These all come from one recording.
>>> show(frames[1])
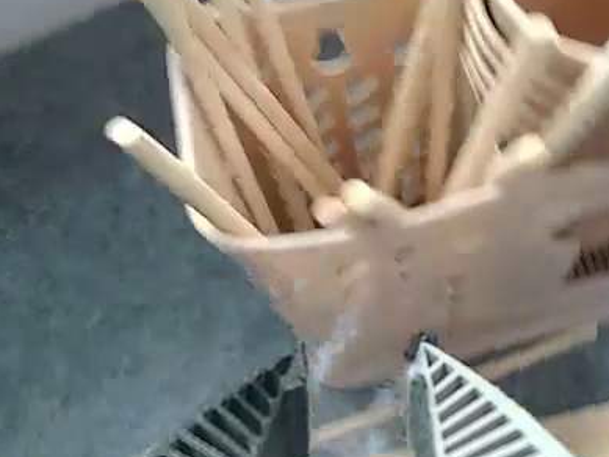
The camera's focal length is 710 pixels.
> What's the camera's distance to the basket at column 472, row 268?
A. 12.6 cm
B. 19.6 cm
B
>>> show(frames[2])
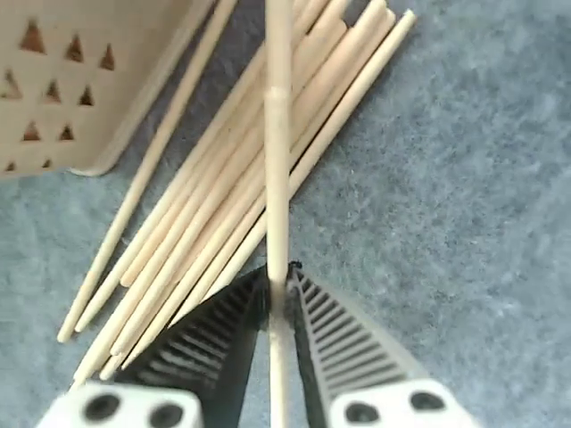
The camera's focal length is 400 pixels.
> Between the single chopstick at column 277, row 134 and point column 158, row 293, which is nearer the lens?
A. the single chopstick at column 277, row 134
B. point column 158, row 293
A
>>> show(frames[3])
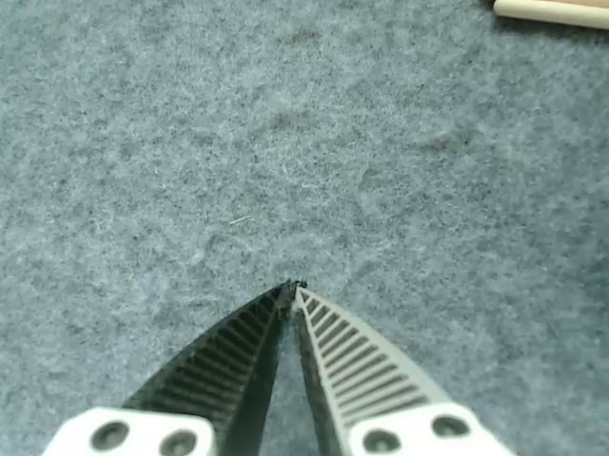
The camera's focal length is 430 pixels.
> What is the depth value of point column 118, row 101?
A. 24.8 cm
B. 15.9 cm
B
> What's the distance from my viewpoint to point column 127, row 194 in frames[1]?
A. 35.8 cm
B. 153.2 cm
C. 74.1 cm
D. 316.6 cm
A
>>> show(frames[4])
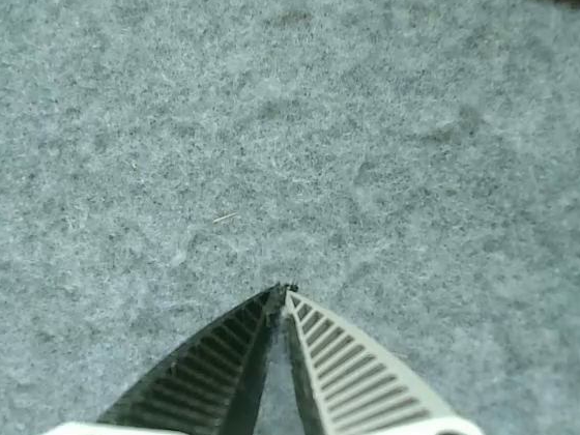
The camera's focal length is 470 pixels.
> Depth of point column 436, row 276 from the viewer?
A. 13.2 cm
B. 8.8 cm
A
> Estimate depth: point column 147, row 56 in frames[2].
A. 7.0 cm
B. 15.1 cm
B
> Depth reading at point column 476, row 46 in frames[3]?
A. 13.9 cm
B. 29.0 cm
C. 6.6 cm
A
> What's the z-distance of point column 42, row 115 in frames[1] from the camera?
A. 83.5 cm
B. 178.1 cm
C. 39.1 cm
C
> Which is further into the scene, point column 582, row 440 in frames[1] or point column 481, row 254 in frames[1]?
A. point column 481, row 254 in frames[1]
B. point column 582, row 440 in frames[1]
B
